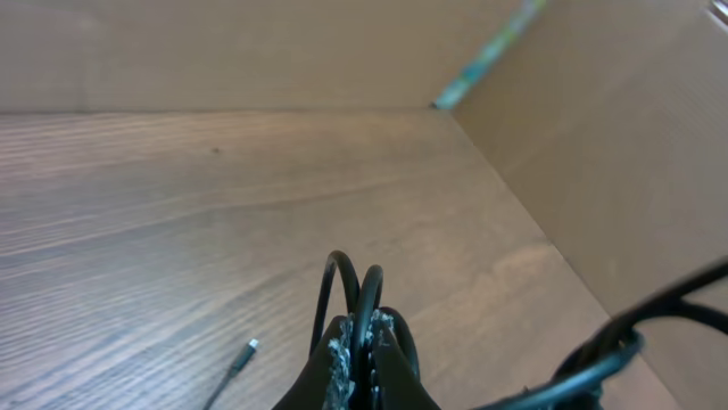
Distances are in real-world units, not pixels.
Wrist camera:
The spot at pixel x=122, y=124 lies at a distance from the spot at pixel x=259, y=41 of about 19.3 cm.
The spot at pixel x=414, y=51 lies at a distance from the spot at pixel x=116, y=37 of about 45.8 cm.
The spot at pixel x=505, y=59 lies at a distance from the spot at pixel x=578, y=300 of about 52.1 cm.
The camera sees the spot at pixel x=618, y=283 at a depth of 72.7 cm.
